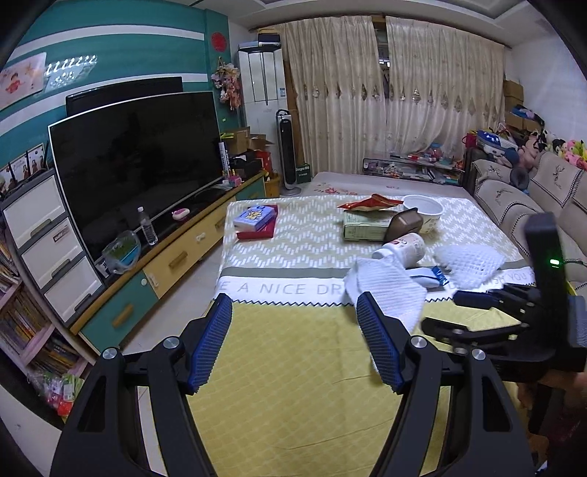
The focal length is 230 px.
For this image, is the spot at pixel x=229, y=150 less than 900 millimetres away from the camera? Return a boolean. False
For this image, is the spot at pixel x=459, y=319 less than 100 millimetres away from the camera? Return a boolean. False
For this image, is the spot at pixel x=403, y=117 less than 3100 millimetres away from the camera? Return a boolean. True
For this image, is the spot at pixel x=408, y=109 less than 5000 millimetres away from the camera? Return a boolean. True
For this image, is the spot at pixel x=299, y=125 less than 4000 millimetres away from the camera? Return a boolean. True
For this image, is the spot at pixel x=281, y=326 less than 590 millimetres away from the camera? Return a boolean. True
